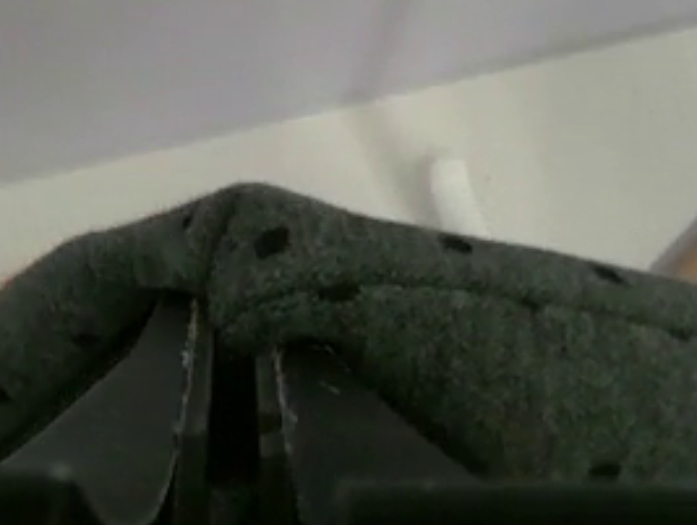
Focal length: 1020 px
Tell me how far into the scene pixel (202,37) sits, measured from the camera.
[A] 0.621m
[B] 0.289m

[A] 0.621m

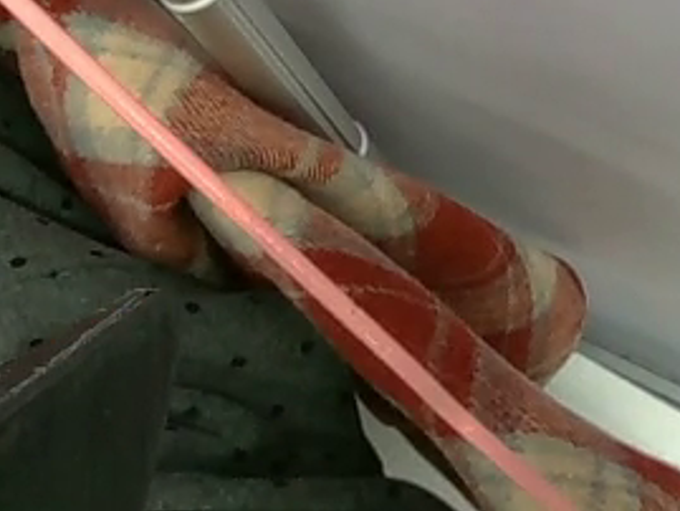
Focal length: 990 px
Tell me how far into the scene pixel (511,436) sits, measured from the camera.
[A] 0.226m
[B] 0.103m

[A] 0.226m

